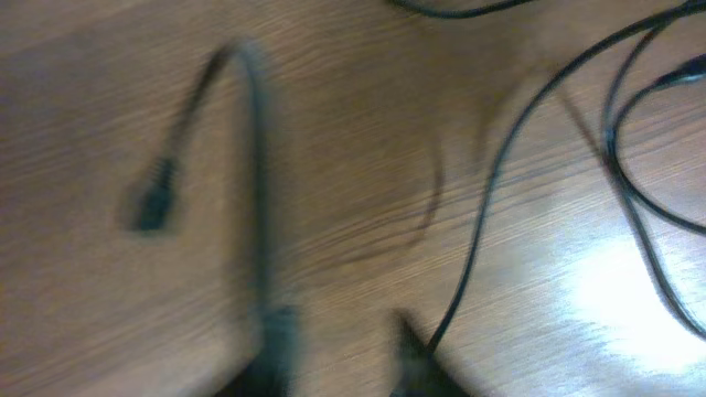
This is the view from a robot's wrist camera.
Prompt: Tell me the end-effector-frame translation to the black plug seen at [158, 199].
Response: 16.1 cm to the left, 5.7 cm down, 19.3 cm forward

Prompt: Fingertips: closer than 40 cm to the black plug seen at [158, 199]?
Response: yes

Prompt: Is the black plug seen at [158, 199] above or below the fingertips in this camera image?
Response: above

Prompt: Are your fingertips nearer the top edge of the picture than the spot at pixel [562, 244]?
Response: no

